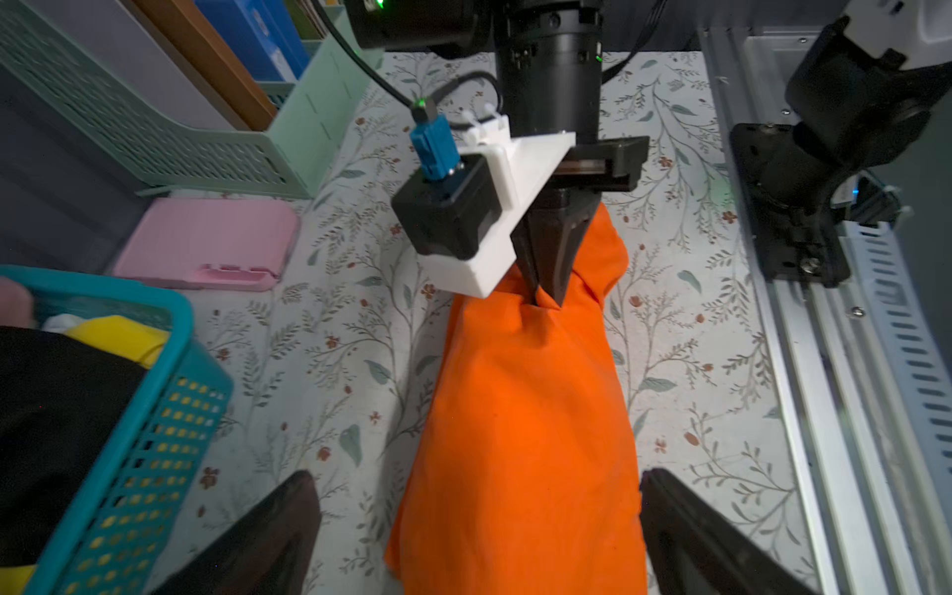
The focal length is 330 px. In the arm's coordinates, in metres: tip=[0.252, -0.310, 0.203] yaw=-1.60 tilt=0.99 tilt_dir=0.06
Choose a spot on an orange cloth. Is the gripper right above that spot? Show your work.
Orange cloth: pixel (520, 506)
Spot straight below the gripper: (498, 489)
Offset right in the picture: about 0.010 m
Offset up in the picture: about -0.008 m
Picture right, in the arm's axes = (cos(yaw), sin(yaw)) = (cos(-1.60), sin(-1.60)) = (-0.029, -1.000)
Picture up, in the arm's axes = (-sin(yaw), cos(yaw)) = (1.000, -0.029)
Move = offset right * picture right + offset up * picture up = 0.010 * (-0.029, -1.000) + (-0.008) * (1.000, -0.029) = (-0.008, -0.010) m
Target = tip + move = (0.252, -0.310) + (-0.008, -0.010) = (0.244, -0.320) m
Distance to move = sqrt((-0.008)^2 + (-0.010)^2) = 0.013 m
Lined up (within 0.02 m)? 0.013 < 0.02, so yes
